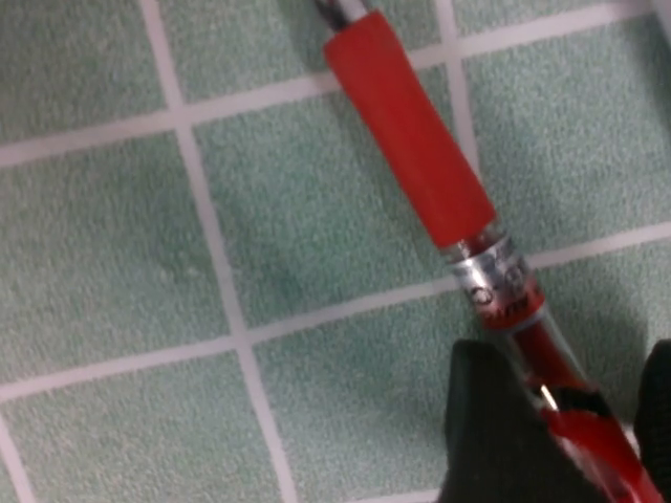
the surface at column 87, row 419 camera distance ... 10.9 cm.
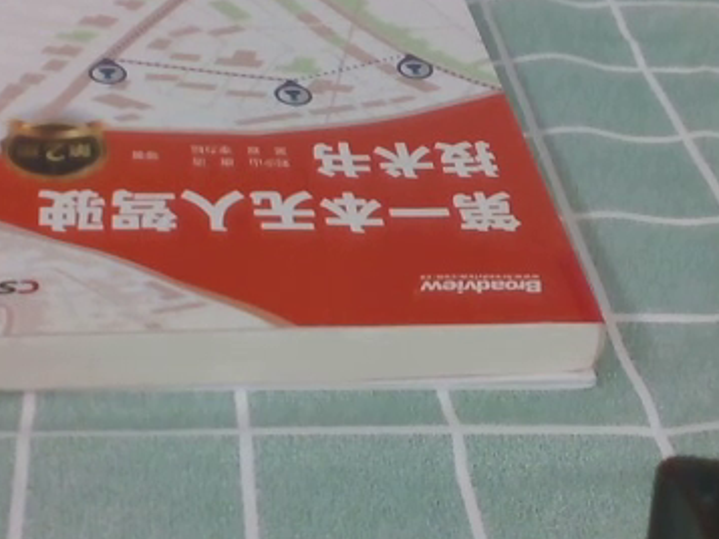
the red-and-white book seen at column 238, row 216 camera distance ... 30.5 cm.
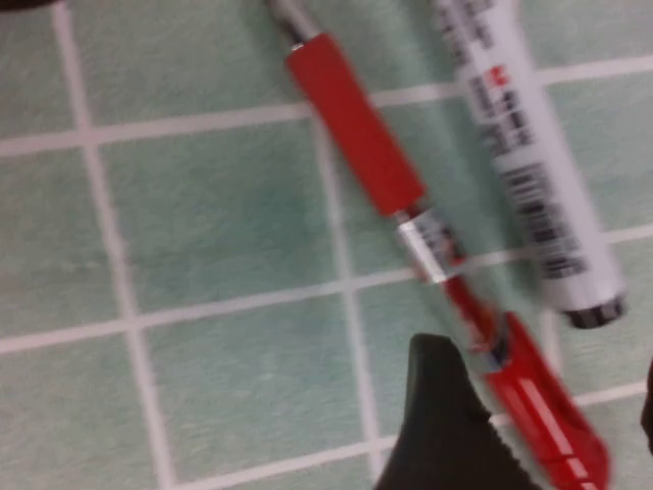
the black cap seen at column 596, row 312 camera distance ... 12.8 cm.
